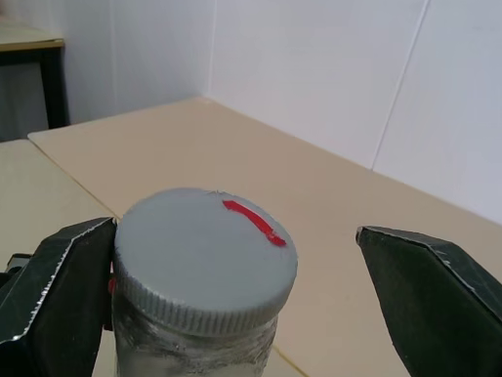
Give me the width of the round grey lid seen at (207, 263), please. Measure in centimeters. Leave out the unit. 4.2
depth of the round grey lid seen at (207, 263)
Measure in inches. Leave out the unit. 3.2
